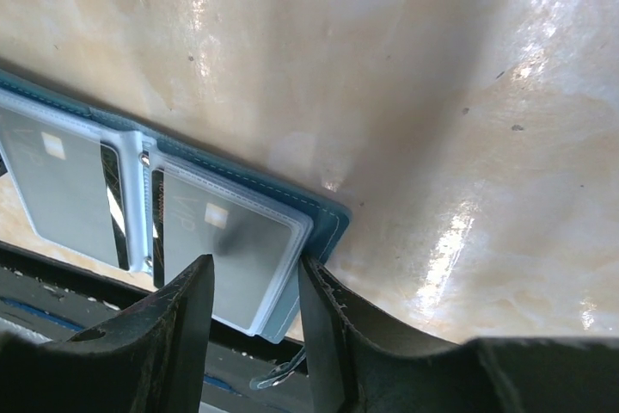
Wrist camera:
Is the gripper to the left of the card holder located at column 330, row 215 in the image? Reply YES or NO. YES
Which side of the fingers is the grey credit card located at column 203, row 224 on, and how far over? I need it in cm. 2.0 left
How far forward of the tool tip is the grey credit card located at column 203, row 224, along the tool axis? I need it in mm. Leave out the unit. 7
